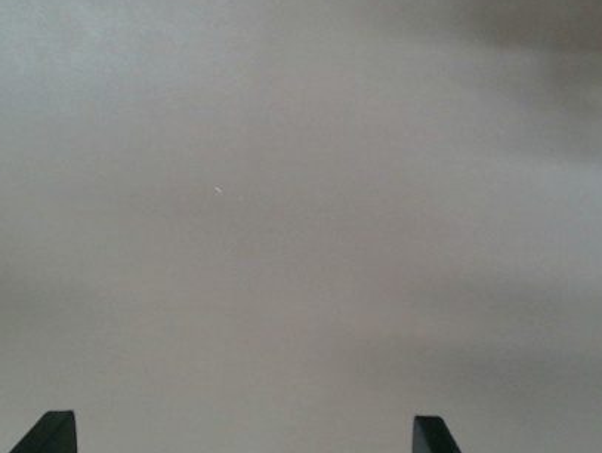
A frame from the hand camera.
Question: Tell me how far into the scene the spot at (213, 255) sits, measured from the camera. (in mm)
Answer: 581 millimeters.

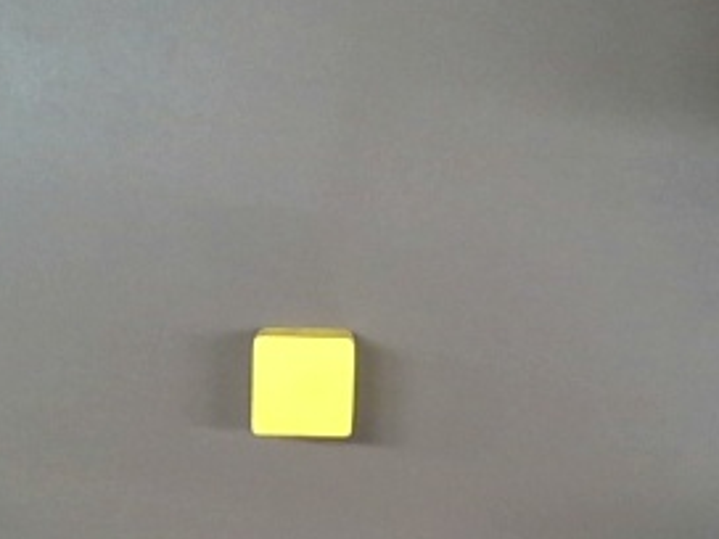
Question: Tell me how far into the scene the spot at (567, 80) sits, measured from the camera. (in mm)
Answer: 533 millimeters.

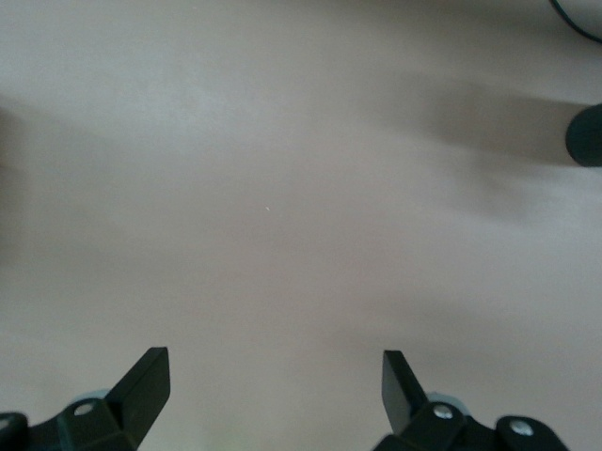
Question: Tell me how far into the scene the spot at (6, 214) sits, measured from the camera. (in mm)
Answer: 616 millimeters.

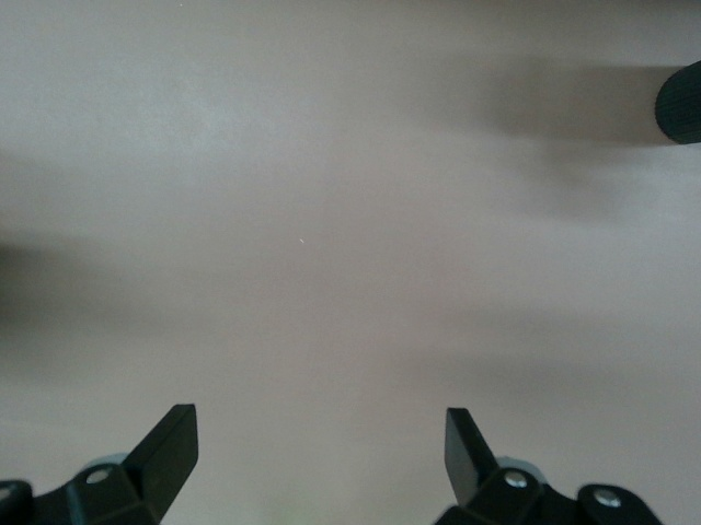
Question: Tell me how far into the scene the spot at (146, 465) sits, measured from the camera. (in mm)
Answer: 113 millimeters.

